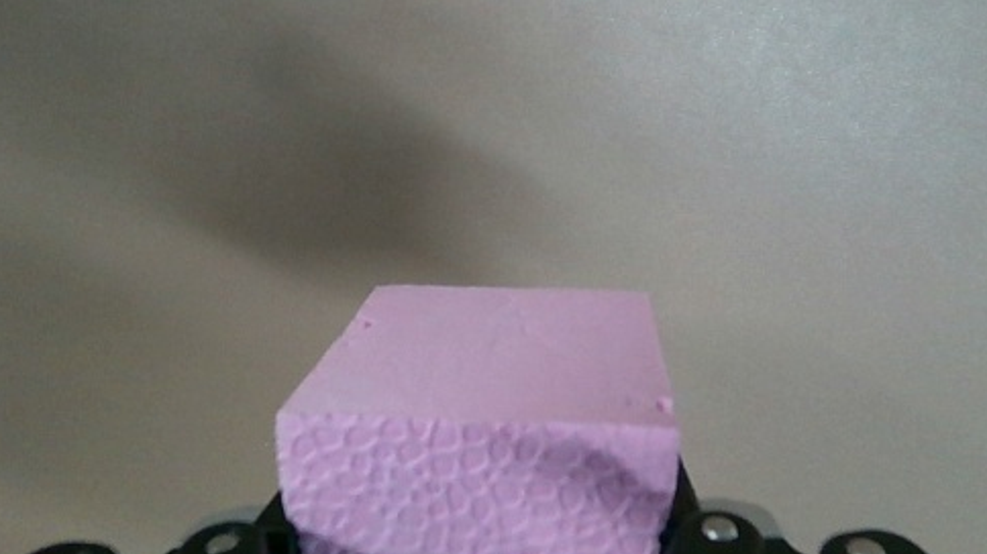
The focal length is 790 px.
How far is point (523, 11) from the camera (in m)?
0.296
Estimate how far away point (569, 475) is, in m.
0.116
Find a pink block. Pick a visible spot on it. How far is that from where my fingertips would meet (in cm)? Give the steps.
Where the fingertips would meet: pixel (497, 451), depth ≈ 16.4 cm
Pink block: pixel (478, 447), depth ≈ 11.5 cm
Ahead = object depth - fingertip depth = 11.5 - 16.4 = -4.9 cm
Right of the fingertips ≈ 0.0 cm
Down from the fingertips ≈ -1.8 cm
Distance = √(ahead² + right² + down²) = √((-4.9)² + 0.0² + (-1.8)²) = 5.2 cm
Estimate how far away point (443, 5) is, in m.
0.296
